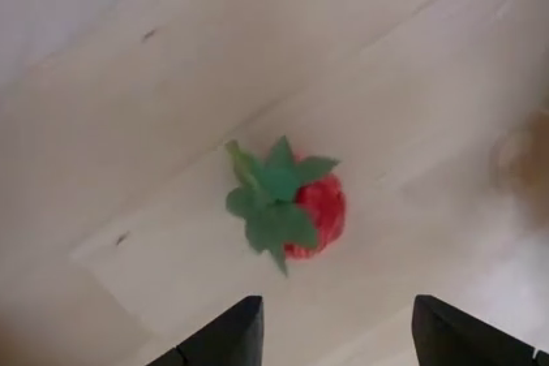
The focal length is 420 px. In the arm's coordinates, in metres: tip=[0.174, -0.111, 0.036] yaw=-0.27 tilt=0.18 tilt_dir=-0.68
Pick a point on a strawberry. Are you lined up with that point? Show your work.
Strawberry: at (299, 214)
Going straight down, the gripper lands at: (295, 238)
Error right in the image ≈ -0.005 m
Error up in the image ≈ 0.022 m
Image right, in the arm's axes = (cos(yaw), sin(yaw)) = (cos(-0.27), sin(-0.27)) = (0.964, -0.267)
Image up, in the arm's axes = (-sin(yaw), cos(yaw)) = (0.267, 0.964)
Move = error right * image right + error up * image up = -0.005 * (0.964, -0.267) + 0.022 * (0.267, 0.964) = (0.001, 0.023) m
Target = tip + move = (0.174, -0.111) + (0.001, 0.023) = (0.175, -0.088) m
Distance to move = sqrt(0.001^2 + 0.023^2) = 0.023 m
Lined up (within 0.02 m)? 0.023 >= 0.02, so no
